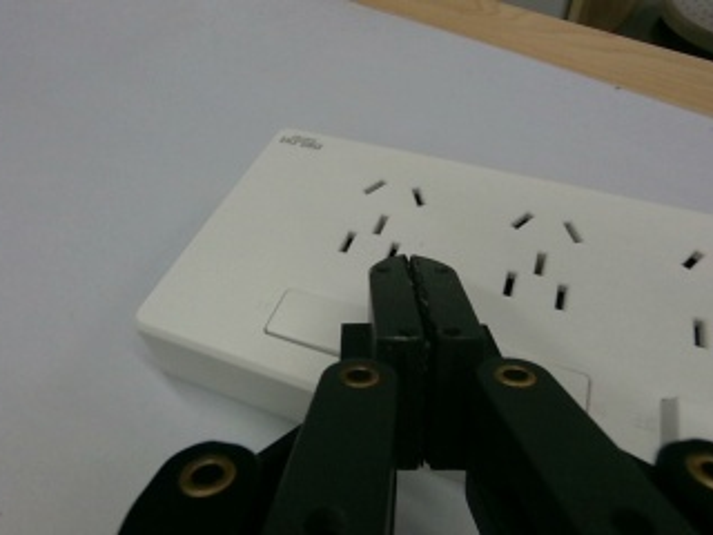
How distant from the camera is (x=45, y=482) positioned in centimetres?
12.0

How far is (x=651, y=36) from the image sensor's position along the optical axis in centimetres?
144.7

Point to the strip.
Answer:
(609, 257)

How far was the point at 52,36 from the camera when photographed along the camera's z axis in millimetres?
277

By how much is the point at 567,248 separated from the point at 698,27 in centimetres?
161.0

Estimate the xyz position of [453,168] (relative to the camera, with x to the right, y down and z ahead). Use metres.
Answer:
(0.030, -0.031, 0.149)

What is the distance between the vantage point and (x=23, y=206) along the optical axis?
0.612 feet

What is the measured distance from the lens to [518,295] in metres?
0.118

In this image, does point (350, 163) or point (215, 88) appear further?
point (215, 88)

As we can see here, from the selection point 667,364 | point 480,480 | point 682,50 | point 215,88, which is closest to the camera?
point 480,480

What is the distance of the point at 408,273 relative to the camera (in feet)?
0.321

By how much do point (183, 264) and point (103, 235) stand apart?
0.062 metres

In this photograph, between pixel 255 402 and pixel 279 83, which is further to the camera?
pixel 279 83

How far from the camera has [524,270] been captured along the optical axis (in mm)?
123

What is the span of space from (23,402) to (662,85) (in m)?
0.313

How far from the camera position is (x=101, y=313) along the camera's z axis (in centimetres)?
15.2

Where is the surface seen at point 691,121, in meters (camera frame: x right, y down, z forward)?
(0.140, -0.061, 0.198)

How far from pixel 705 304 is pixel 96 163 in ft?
0.708
